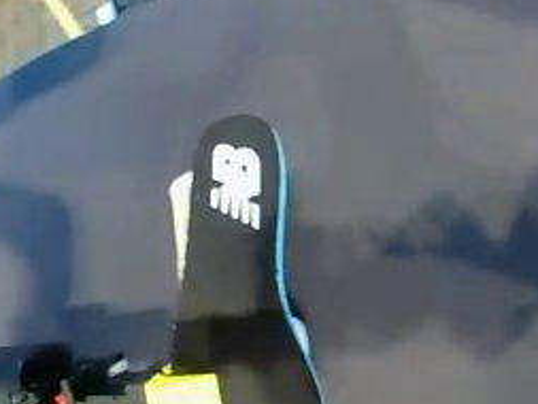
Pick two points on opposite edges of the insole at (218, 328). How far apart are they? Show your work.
Actual span ≈ 6.9 cm
Opposite edges: (174, 336), (290, 317)
Span in pixels = √((290 − 174)² + (336 − 317)²) = 118 px
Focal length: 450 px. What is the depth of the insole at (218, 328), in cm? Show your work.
Distance from the camera = focal length × actual span / span in pixels = 450 × 6.9 / 118 = 26.3 cm
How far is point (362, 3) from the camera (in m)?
0.47
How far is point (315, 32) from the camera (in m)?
0.49
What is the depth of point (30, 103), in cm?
63.0
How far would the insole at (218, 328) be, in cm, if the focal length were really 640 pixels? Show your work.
Distance from the camera = focal length × actual span / span in pixels = 640 × 6.9 / 118 = 37.4 cm
